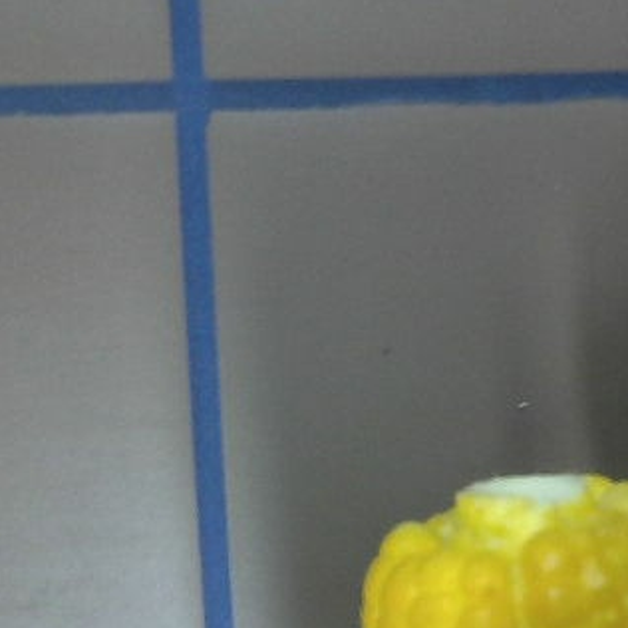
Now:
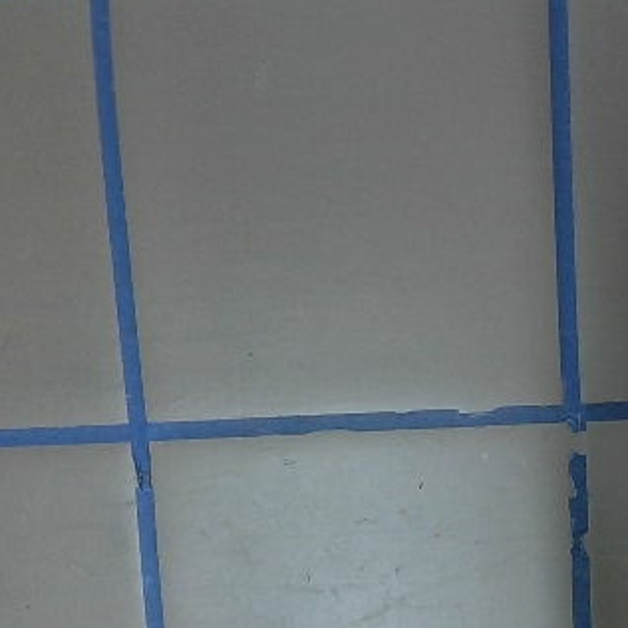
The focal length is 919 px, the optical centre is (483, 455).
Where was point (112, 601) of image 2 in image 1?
out of view
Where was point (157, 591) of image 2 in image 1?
out of view
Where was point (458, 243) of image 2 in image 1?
[44, 562]
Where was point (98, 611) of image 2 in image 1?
out of view
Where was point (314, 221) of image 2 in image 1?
out of view
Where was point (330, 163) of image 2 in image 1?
out of view
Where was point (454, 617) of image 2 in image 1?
out of view
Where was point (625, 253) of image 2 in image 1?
[289, 569]
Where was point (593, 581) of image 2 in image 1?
out of view
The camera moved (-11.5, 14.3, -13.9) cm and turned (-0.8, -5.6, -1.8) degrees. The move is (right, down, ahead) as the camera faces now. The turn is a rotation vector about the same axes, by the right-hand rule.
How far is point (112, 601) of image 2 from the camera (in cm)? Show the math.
Same point in image 1: out of view, so can't triangulate
Estimated depth ≈ 52.0 cm
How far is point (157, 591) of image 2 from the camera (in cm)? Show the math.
Same point in image 1: out of view, so can't triangulate
Estimated depth ≈ 51.8 cm
